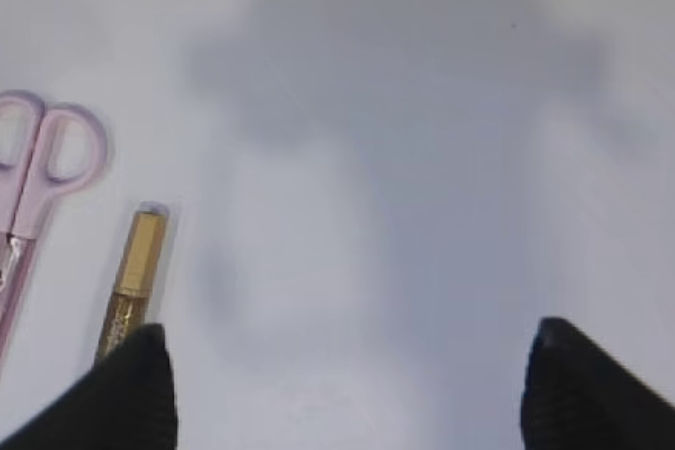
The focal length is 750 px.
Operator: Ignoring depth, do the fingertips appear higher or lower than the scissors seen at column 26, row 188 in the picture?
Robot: Lower.
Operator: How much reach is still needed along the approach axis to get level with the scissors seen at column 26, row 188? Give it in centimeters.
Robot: 17.6
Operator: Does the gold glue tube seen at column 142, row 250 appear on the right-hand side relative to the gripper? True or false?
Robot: False.
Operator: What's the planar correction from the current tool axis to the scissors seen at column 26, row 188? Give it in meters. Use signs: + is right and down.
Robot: [-0.123, 0.053]
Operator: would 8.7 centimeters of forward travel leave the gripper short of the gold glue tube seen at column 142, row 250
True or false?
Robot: True.
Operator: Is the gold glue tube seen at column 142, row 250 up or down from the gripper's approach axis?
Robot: down
